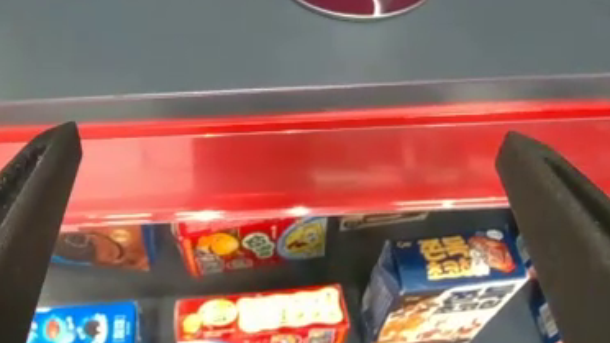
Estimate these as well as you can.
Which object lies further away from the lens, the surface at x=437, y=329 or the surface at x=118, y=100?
That's the surface at x=437, y=329.
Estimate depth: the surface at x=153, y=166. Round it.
Its depth is about 19 centimetres.
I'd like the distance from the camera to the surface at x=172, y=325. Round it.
It's roughly 50 centimetres from the lens.
